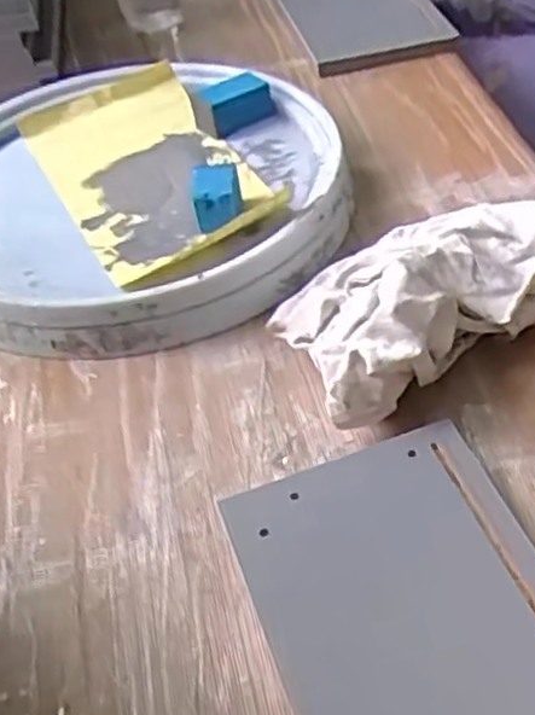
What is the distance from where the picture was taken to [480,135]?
666mm

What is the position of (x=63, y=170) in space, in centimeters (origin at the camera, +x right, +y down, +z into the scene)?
(-14.4, -13.0, 66.2)

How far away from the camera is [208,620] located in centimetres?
37.5

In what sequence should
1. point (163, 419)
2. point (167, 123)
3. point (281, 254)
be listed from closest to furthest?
point (163, 419) → point (281, 254) → point (167, 123)

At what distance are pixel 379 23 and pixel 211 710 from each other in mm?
853

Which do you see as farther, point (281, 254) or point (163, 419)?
point (281, 254)

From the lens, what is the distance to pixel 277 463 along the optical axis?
0.438 meters

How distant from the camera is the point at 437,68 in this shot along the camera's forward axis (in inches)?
29.98

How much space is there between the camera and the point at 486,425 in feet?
1.413

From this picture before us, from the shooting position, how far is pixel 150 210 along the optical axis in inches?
23.73

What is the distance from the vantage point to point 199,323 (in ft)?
1.714

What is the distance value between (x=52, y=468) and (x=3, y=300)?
116 millimetres

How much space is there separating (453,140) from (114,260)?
0.288 meters

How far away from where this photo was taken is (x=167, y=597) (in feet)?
1.279

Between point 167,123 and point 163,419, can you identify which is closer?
point 163,419

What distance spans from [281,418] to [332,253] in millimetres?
149

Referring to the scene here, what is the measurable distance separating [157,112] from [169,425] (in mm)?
321

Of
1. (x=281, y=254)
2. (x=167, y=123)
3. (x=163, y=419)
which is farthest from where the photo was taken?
(x=167, y=123)

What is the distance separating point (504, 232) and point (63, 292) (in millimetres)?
277

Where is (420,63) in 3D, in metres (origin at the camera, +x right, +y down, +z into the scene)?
(0.138, -0.253, 0.765)

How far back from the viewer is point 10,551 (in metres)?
0.430

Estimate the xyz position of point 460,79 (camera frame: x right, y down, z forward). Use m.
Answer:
(0.169, -0.234, 0.739)
